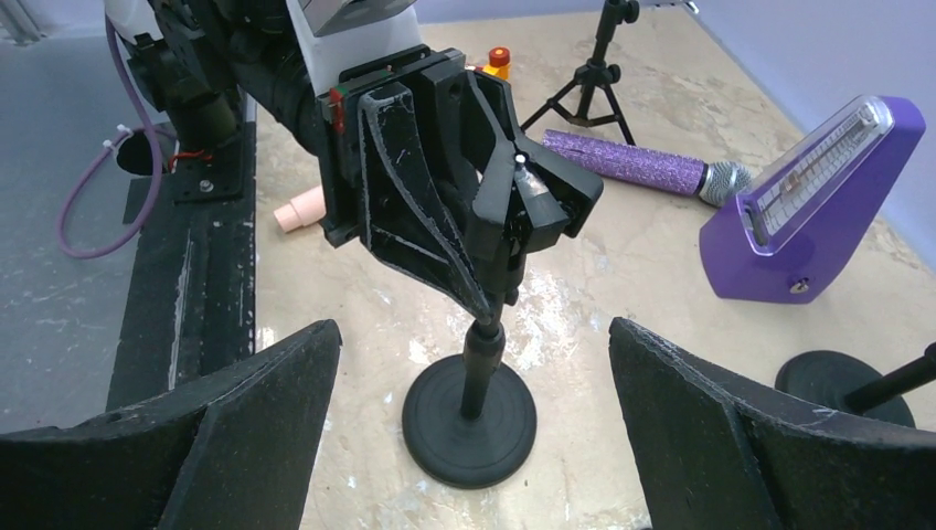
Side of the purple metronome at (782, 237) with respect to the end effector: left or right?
right
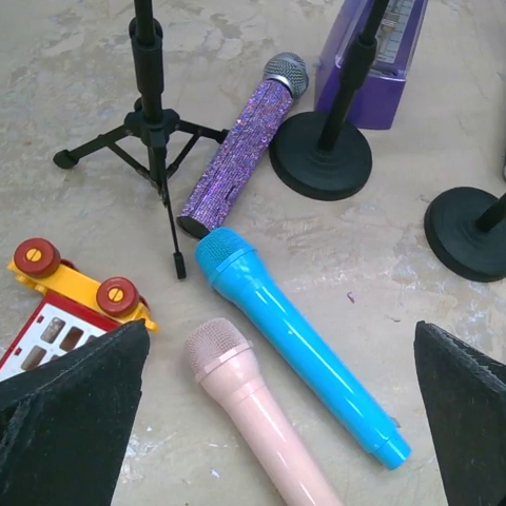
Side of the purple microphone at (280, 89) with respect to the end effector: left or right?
left
